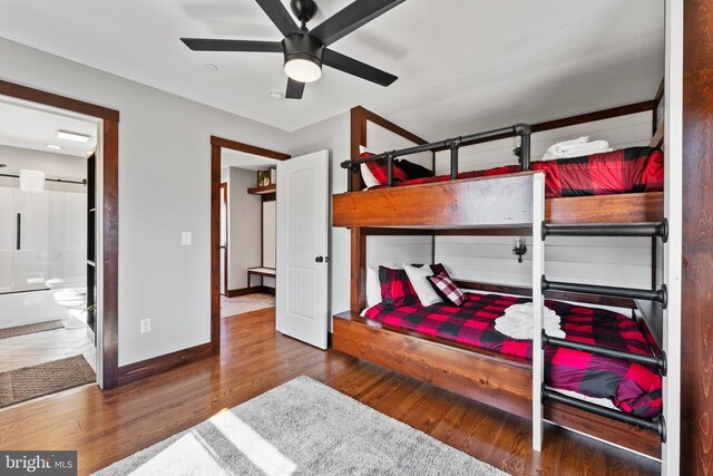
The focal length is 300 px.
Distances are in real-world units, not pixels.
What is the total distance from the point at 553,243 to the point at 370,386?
239 centimetres

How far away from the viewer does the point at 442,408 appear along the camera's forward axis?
6.73 feet

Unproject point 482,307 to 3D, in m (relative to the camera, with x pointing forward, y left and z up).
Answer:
(2.73, -1.16, -0.64)

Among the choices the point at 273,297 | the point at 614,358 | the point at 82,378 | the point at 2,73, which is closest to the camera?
the point at 614,358

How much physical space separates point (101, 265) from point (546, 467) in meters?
3.21

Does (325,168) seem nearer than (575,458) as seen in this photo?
No

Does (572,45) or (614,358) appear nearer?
(614,358)

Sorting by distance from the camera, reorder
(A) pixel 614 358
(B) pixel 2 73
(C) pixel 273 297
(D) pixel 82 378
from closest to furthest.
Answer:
(A) pixel 614 358 → (B) pixel 2 73 → (D) pixel 82 378 → (C) pixel 273 297

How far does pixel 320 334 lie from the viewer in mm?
3084

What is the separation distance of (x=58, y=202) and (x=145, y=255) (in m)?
2.99

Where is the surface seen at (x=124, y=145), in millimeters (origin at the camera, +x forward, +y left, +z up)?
(2404, 1881, 749)

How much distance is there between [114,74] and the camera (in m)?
2.35

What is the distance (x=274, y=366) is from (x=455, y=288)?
186cm

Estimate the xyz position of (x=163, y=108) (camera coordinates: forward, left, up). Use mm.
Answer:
(2621, 1706, 1141)

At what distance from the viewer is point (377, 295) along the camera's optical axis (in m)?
2.81

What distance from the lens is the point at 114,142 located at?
2348 millimetres

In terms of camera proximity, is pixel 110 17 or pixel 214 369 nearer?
pixel 110 17

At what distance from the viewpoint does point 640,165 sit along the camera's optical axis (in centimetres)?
153

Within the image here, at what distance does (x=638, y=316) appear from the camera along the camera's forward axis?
8.11 ft

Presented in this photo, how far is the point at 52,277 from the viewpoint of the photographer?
4055 millimetres

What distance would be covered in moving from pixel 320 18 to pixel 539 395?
8.02ft

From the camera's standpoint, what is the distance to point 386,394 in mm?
2238

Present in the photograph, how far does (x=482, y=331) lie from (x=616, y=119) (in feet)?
8.52
